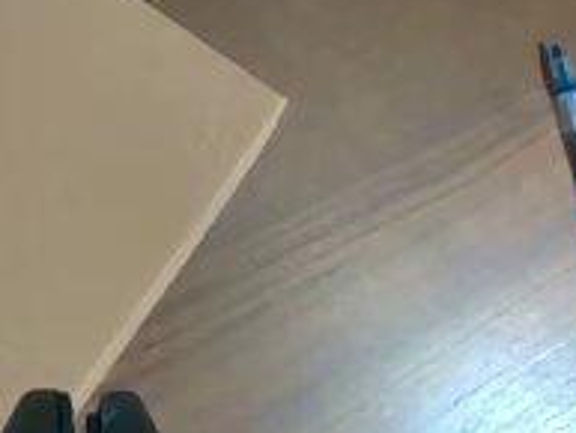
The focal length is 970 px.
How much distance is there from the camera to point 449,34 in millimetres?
618

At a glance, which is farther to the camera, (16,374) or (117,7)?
(117,7)

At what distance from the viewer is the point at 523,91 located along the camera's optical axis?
2.085 ft

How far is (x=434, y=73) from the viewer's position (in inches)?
23.88

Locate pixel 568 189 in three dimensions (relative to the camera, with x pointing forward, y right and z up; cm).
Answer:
(63.5, 16.6, 1.9)

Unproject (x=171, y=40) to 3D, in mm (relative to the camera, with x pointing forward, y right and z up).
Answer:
(412, -50, 75)

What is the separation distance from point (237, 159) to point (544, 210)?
0.283 m

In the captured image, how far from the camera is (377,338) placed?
0.553 m

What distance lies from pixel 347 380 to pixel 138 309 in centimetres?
20.0

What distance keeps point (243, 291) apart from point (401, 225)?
10.7cm

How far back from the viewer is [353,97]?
0.577 meters

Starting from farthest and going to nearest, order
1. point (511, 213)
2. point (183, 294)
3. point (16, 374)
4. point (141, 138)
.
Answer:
point (511, 213), point (183, 294), point (141, 138), point (16, 374)

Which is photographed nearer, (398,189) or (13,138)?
(13,138)

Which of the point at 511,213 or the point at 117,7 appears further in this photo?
the point at 511,213

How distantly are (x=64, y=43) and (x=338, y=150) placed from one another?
21.5cm

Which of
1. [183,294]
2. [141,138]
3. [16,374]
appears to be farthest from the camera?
[183,294]

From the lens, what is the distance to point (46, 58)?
38.5 cm

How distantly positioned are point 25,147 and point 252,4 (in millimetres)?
223

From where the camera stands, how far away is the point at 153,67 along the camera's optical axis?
1.324ft

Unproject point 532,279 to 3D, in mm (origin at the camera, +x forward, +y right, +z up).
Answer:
(608, 137, -34)

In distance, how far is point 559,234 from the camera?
0.624 m

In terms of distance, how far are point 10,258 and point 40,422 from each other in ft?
0.961

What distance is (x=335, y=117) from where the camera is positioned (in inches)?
22.39
